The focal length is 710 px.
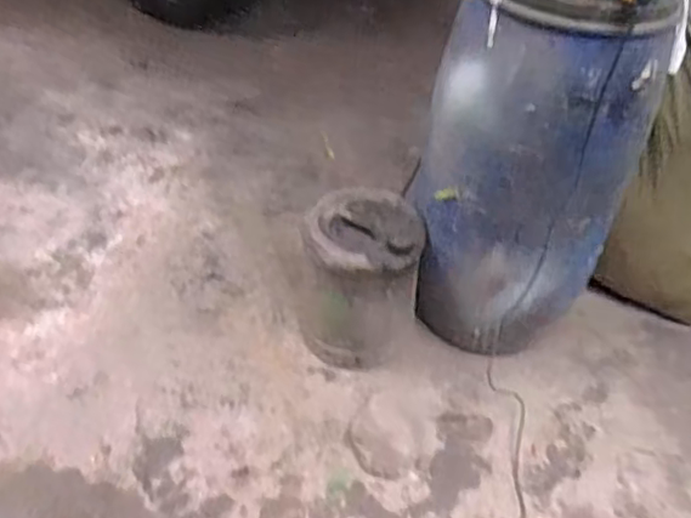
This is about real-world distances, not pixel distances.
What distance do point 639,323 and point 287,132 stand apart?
1.375 m

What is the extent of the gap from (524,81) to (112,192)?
149.3 centimetres

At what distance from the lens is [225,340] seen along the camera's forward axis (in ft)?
6.179

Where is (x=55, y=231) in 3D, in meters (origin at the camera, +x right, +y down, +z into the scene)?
(-0.895, -0.086, 2.201)

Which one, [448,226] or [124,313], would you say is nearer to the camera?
[448,226]

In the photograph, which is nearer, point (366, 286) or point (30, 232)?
point (366, 286)

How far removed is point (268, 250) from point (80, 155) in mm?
877

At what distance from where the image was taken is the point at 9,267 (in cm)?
205.9

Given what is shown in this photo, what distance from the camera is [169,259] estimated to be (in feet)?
6.851

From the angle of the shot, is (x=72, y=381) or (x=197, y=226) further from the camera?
(x=197, y=226)

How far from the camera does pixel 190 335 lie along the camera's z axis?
1880 mm

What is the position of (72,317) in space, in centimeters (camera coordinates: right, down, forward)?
(-74.0, 15.8, 192.9)

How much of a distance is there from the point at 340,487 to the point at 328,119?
4.813ft

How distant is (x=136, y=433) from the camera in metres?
1.648

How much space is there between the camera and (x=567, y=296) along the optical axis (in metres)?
1.767

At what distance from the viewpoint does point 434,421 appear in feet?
5.567

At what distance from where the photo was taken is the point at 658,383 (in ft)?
6.084

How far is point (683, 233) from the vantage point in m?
1.793

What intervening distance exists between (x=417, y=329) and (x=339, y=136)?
98.4 centimetres

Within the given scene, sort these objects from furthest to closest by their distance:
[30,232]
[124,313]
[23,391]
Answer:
[30,232], [124,313], [23,391]

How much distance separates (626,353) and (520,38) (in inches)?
38.94

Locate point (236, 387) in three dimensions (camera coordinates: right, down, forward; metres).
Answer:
(-0.274, 0.323, 1.775)

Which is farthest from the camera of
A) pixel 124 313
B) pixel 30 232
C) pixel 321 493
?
pixel 30 232
